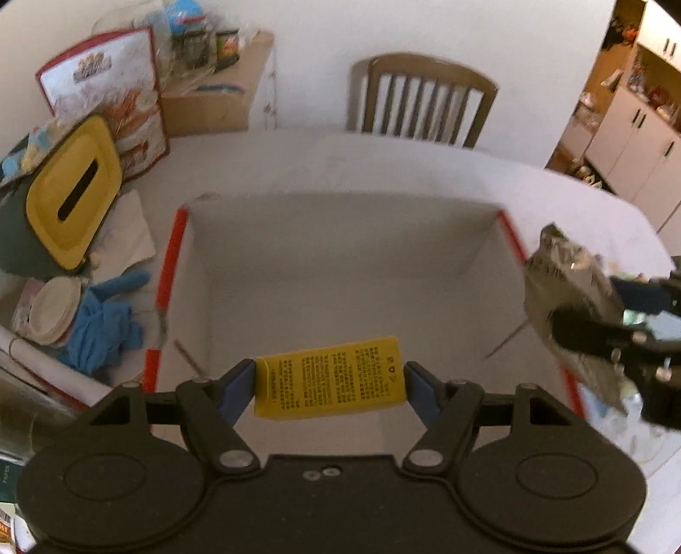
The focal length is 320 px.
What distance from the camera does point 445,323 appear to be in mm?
310

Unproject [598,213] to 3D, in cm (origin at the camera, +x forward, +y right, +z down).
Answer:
(49.1, 52.7, -13.6)

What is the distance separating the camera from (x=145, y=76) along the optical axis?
30.7 cm

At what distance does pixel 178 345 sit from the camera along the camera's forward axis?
0.20 m

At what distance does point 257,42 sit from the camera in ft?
2.50

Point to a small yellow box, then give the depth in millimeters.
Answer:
(328,377), 135 millimeters

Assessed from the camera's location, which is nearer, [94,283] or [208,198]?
[208,198]

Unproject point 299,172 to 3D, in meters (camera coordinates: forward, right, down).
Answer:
(0.426, -0.056, -0.145)

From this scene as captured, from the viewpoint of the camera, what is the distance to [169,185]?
394 millimetres

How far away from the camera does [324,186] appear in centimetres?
41.3

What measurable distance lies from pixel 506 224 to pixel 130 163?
0.48m

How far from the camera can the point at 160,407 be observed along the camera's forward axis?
0.265 ft

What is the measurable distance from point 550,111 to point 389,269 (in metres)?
1.33

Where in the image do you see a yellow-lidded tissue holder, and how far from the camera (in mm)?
[71,195], 254 mm

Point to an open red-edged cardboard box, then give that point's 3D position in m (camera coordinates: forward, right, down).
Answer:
(339, 272), at (0.316, -0.001, -0.004)

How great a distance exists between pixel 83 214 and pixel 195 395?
1.120 ft

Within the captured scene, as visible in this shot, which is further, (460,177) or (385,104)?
(385,104)

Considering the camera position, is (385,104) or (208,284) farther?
(385,104)

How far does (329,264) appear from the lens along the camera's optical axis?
0.30 meters

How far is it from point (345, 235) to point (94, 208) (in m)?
0.31

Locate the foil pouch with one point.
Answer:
(568,281)
